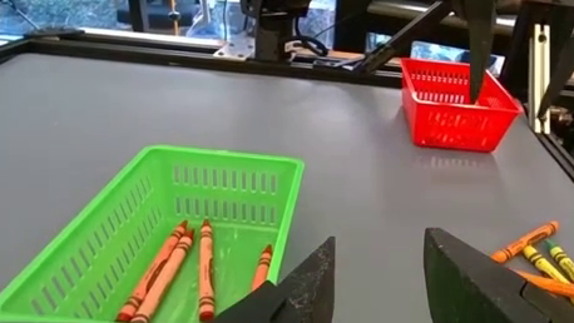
Input: Distance of the point at (67, 304) from the lens (cm)?
Output: 21.3
Input: As seen in the photo, which lies farther from the camera: the point at (260, 10) or the point at (168, 180)?
Output: point at (260, 10)
Input: Depth to the point at (276, 65), please. Use cm.
Output: 60.5
